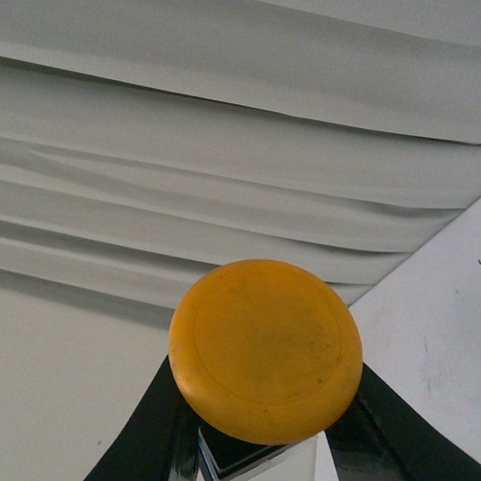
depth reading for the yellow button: 0.071 m.
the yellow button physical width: 0.035 m.
